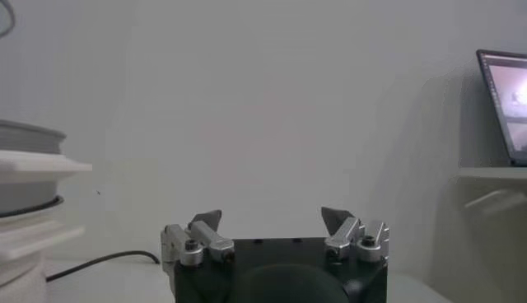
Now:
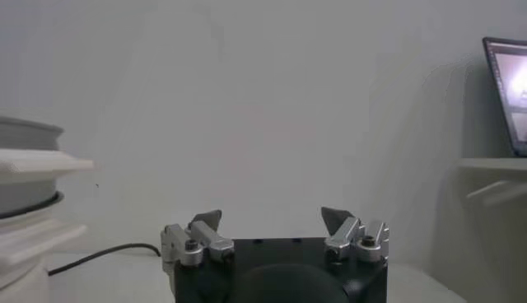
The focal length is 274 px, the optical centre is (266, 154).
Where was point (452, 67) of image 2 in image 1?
[447, 78]
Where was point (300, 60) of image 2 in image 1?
[299, 70]
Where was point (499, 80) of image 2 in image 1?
[494, 91]
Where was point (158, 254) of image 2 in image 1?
[156, 261]
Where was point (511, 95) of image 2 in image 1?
[507, 106]
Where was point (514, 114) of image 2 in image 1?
[509, 125]
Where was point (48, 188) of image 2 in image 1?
[49, 192]
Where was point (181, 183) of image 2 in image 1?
[180, 190]
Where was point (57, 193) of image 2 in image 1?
[57, 197]
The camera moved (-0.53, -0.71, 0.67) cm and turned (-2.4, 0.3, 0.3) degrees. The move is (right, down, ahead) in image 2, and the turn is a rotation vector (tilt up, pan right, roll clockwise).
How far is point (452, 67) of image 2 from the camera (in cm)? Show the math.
Match in image 1: (447, 78)
Lens distortion: small
Corrected for the turn = (447, 78) rotated by (2.4, -0.3, -0.3) degrees = (447, 65)
Parallax in x = 447 - 452 = -5 px, too small to triangulate
Depth by eye ~ 59.8 cm
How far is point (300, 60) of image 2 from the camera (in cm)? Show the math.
Match in image 1: (299, 70)
Lens distortion: small
Corrected for the turn = (299, 70) rotated by (2.4, -0.3, -0.3) degrees = (298, 57)
Parallax in y = 57 - 60 = -3 px, too small to triangulate
Depth by eye ~ 55.6 cm
